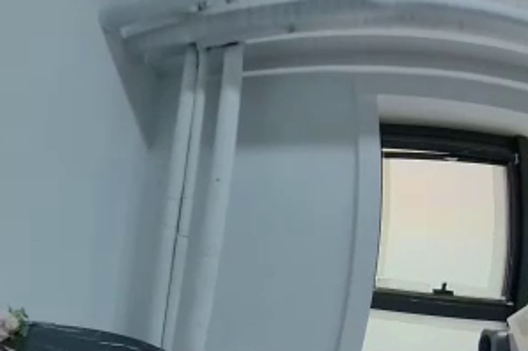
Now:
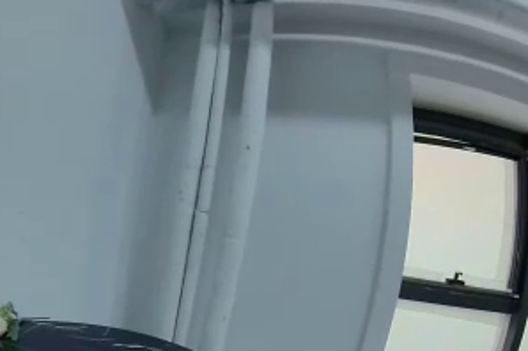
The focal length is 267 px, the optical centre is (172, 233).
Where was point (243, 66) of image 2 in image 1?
[216, 106]
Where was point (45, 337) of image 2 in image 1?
[51, 336]
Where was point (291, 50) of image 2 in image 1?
[261, 85]
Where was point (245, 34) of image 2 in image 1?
[219, 76]
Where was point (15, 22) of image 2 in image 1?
[21, 94]
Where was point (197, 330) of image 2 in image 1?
[181, 337]
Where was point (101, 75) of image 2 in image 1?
[97, 125]
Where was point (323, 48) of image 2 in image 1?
[293, 80]
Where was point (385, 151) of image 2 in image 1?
[353, 171]
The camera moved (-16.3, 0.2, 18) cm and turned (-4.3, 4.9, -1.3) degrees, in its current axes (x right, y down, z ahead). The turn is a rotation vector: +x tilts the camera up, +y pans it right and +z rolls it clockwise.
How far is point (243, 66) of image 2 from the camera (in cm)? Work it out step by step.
Same point in image 1: (216, 106)
Lens distortion: too large to triangulate
Depth by eye ≈ 95.5 cm
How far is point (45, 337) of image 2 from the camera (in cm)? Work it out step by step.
Same point in image 1: (51, 336)
Lens distortion: too large to triangulate
Depth by eye ≈ 63.3 cm
